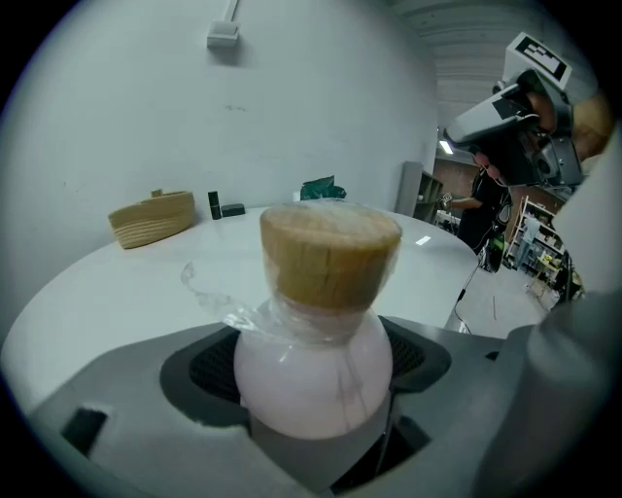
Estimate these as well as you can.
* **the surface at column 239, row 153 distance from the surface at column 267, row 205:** 20 cm.
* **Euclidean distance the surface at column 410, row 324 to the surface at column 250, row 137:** 55 cm.
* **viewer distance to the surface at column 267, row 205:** 50 cm.
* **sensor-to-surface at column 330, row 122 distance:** 48 cm.
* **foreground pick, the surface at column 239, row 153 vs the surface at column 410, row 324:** The surface at column 410, row 324.
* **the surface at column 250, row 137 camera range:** 37 cm.
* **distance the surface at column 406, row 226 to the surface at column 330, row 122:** 50 cm.
